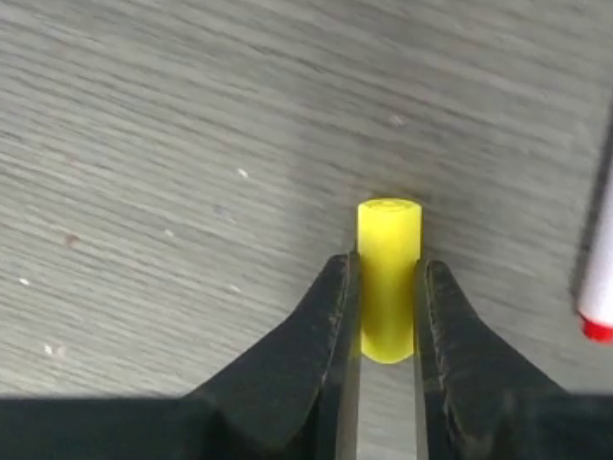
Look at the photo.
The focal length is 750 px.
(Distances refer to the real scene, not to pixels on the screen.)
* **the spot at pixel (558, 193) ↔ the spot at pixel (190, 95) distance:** 7.4 centimeters
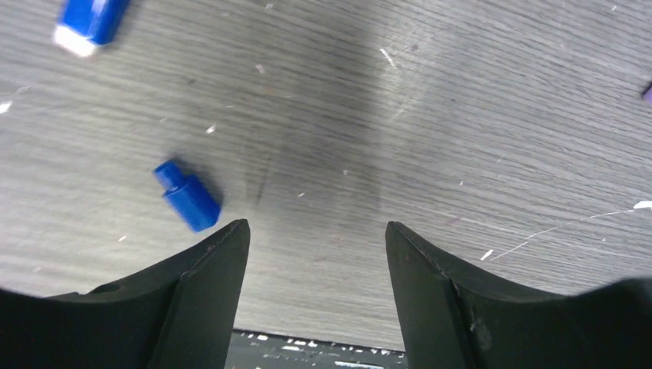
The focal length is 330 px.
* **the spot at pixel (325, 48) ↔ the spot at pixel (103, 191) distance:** 11.6 centimeters
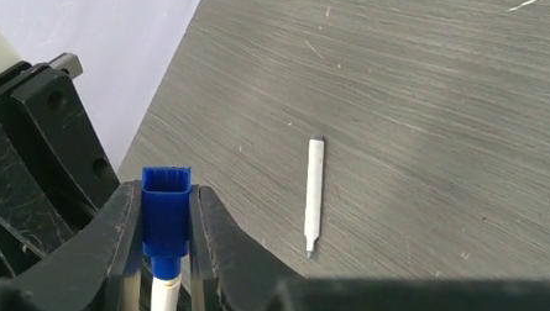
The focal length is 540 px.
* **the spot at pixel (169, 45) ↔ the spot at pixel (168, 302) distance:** 64.7 centimeters
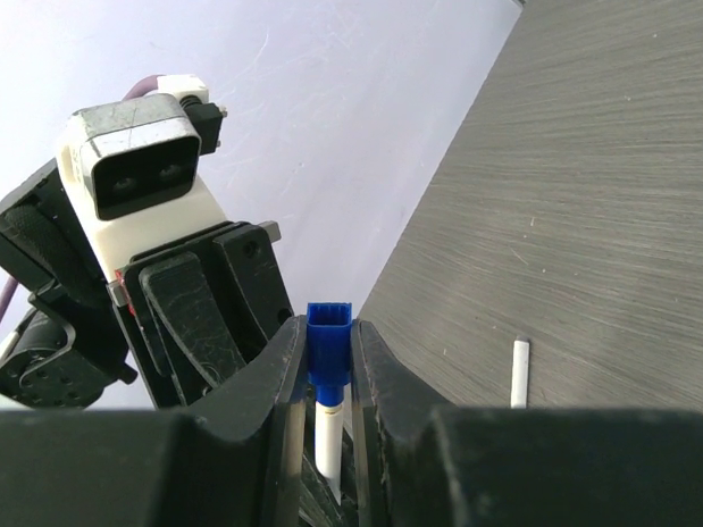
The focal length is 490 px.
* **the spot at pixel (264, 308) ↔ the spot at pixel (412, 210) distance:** 61.8 centimeters
